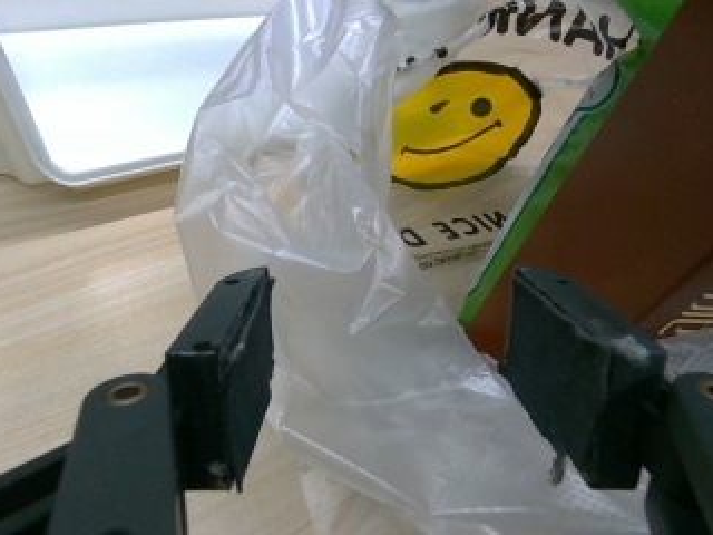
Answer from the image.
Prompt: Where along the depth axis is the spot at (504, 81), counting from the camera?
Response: 26.5 centimetres from the camera.

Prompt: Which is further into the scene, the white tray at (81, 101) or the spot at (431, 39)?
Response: That's the white tray at (81, 101).

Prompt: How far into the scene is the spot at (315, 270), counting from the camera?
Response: It's about 12.8 centimetres away.

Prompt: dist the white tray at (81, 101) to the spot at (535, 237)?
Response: I'd say 27.0 centimetres.

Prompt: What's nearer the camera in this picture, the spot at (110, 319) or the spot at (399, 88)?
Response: Looks like the spot at (110, 319).

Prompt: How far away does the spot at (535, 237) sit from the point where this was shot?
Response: I'd estimate 15.6 centimetres.

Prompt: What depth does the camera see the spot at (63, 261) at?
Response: Roughly 20.8 centimetres from the viewpoint.

